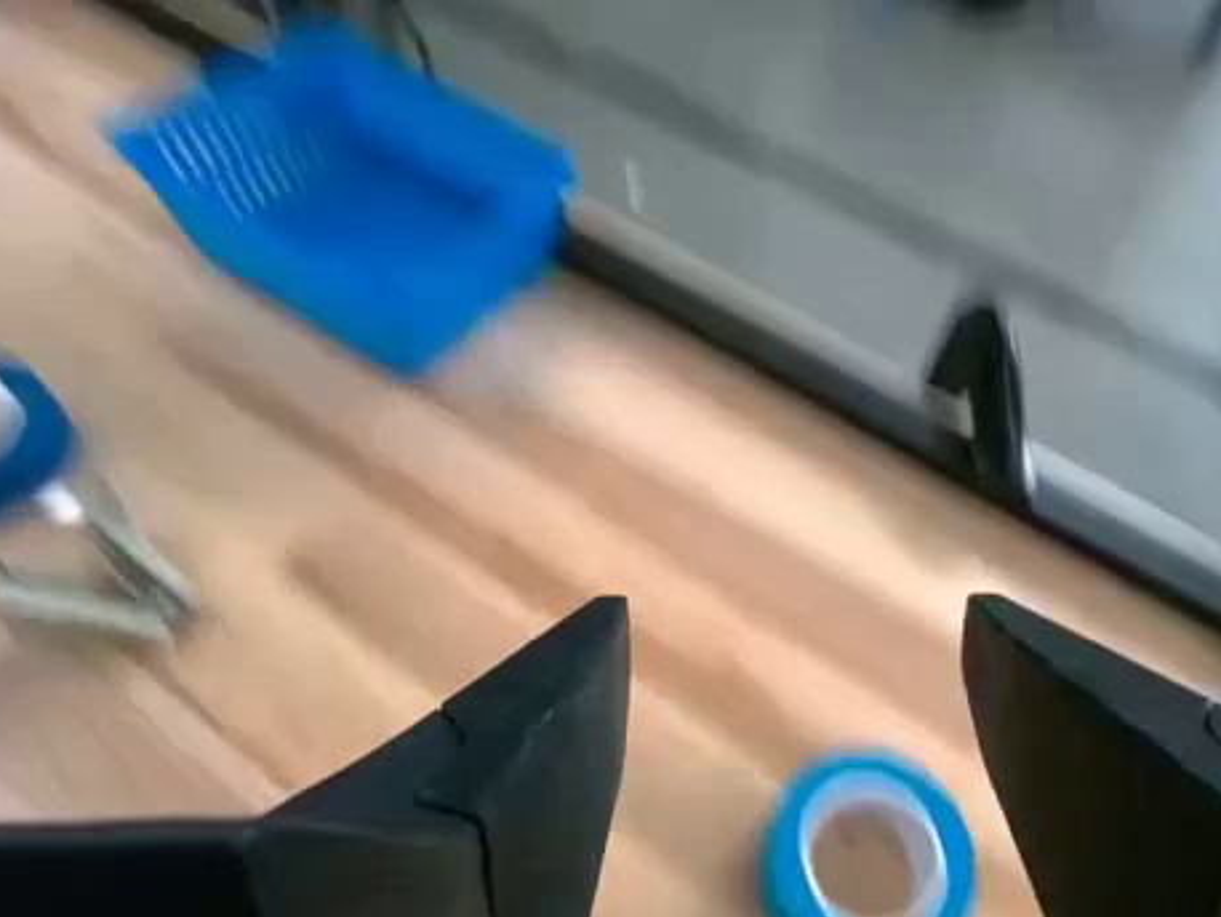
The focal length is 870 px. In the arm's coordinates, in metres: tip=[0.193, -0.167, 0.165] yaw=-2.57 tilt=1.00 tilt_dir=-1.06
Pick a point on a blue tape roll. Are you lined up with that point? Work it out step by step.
Blue tape roll: at (867, 857)
Where the gripper would land, going straight down: (711, 905)
Error right in the image ≈ 0.048 m
Error up in the image ≈ 0.014 m
Image right, in the arm's axes = (cos(yaw), sin(yaw)) = (cos(-2.57), sin(-2.57)) = (-0.841, -0.541)
Image up, in the arm's axes = (-sin(yaw), cos(yaw)) = (0.541, -0.841)
Move = error right × image right + error up × image up = 0.048 × (-0.841, -0.541) + 0.014 × (0.541, -0.841) = (-0.033, -0.038) m
Goal = tip + move = (0.193, -0.167) + (-0.033, -0.038) = (0.160, -0.205) m
Distance to move = √((-0.033)² + (-0.038)²) = 0.050 m
Lined up (within 0.02 m)? 0.050 ≥ 0.02, so no
